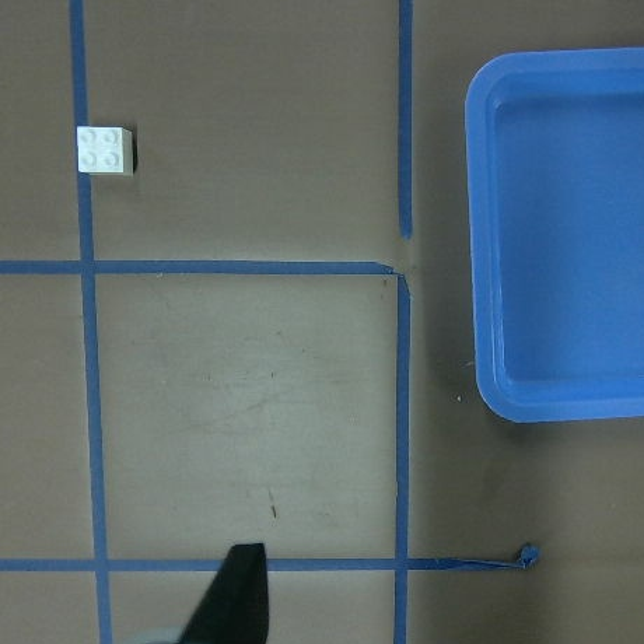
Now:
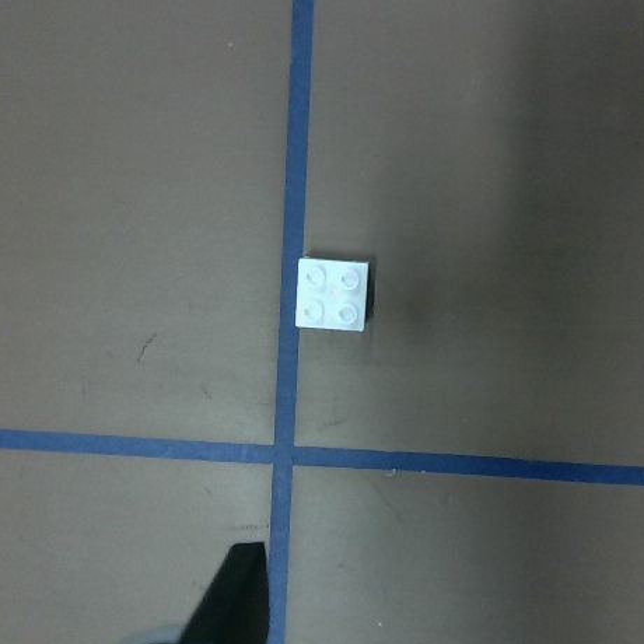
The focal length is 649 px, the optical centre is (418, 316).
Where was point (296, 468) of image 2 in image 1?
[96, 275]
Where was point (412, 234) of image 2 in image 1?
[159, 111]
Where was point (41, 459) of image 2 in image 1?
out of view
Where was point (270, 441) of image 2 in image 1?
[78, 258]
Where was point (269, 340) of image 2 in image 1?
[71, 188]
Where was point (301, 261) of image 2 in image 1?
[79, 128]
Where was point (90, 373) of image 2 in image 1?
out of view
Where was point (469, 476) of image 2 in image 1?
[214, 274]
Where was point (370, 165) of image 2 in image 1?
[127, 67]
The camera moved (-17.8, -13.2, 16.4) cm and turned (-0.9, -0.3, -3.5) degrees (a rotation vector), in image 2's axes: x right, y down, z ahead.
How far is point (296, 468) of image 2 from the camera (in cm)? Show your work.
Match in image 1: (96, 275)
Lens distortion: small
Without the rotation = (96, 275) rotated by (0.9, 0.3, 3.5) degrees = (103, 245)
Disparity in y = 245 - 468 = -223 px
Pixels from centre = 245 - 316 = -71 px
Depth = (focal length * move down - pixels from centre * move ahead) / disparity = (649 * (-13.2) - (-71) * 16.4) / (-223) = (-8566.8 - (-1164.4)) / (-223) = -7402.4 / (-223) = 33.2 cm
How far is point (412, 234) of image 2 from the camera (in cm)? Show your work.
Match in image 1: (159, 111)
Lens distortion: small
Without the rotation = (159, 111) rotated by (0.9, 0.3, 3.5) degrees = (175, 85)
Disparity in x = 175 - 412 = -237 px
Pixels from centre = 175 - 418 = -243 px
Depth = (focal length * move right - pixels from centre * move ahead) / disparity = (649 * (-17.8) - (-243) * 16.4) / (-237) = (-11552.2 - (-3985.2)) / (-237) = -7567 / (-237) = 31.9 cm
